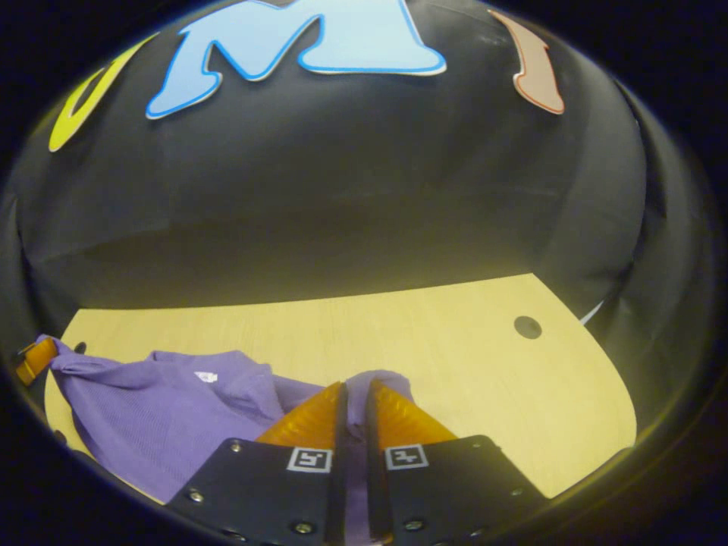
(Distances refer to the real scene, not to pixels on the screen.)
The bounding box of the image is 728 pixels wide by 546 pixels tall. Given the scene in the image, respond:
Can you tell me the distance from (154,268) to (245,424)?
308mm

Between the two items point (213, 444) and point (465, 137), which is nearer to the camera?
point (213, 444)

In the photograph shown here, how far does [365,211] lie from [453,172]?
0.426 ft

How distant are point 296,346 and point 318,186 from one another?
9.28 inches

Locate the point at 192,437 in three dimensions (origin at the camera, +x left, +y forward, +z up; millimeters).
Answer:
(191, 159, -212)

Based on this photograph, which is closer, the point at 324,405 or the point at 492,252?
the point at 324,405

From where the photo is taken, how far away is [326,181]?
260 millimetres

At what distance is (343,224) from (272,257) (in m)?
0.111

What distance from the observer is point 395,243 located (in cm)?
33.7

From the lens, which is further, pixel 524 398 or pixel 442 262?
pixel 442 262

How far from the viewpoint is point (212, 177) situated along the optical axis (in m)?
0.229

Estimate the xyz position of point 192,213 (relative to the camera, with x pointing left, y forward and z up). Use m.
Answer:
(0.221, 0.252, 0.091)

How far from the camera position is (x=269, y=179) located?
0.246m

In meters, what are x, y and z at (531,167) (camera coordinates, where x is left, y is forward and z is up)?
(-0.266, 0.281, 0.190)

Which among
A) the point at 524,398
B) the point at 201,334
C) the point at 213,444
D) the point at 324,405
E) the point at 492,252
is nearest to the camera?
the point at 324,405

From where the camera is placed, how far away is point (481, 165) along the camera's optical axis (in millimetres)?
272

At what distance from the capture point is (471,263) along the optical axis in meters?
0.393

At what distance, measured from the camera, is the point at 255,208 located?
26.7 centimetres

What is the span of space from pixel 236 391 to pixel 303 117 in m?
0.353

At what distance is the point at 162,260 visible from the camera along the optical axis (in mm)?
285

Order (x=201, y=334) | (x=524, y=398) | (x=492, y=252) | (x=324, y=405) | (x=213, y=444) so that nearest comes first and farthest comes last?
(x=324, y=405) < (x=213, y=444) < (x=524, y=398) < (x=201, y=334) < (x=492, y=252)

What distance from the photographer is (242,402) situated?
8.39 inches

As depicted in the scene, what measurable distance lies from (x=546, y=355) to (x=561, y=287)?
9.92 inches
